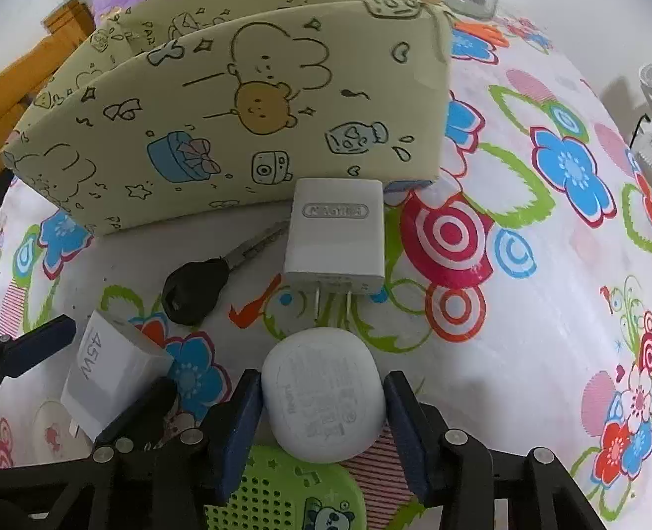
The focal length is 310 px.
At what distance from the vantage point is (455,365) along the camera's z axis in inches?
4.75

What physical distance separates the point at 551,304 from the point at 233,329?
16.0 centimetres

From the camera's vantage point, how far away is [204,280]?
0.141m

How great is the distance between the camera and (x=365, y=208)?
4.91 inches

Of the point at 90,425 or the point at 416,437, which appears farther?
the point at 90,425

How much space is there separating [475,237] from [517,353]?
6.1 cm

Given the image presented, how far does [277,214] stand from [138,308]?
0.300ft

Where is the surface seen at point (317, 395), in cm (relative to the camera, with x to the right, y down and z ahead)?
(-0.3, 4.5, 10.0)

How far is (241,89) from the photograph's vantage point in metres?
0.085

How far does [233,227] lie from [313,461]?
0.117 metres

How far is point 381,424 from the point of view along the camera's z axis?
98 millimetres

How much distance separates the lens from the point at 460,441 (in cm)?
6.6

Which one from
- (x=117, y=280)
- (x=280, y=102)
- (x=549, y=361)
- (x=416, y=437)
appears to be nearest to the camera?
(x=416, y=437)

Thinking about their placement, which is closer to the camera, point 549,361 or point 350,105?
point 350,105

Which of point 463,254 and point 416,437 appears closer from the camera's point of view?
point 416,437

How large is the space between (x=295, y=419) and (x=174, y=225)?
125 millimetres

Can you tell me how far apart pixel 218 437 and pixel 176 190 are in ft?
0.361

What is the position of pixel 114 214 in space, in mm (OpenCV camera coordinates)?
(-116, -32, 138)

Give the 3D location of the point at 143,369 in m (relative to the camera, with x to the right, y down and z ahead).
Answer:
(-0.078, 0.042, 0.107)

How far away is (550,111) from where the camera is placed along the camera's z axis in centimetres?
18.2

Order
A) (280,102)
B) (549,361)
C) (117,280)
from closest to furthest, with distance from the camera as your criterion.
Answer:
1. (280,102)
2. (549,361)
3. (117,280)

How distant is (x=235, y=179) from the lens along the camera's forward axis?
0.129 m

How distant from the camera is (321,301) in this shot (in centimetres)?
13.6
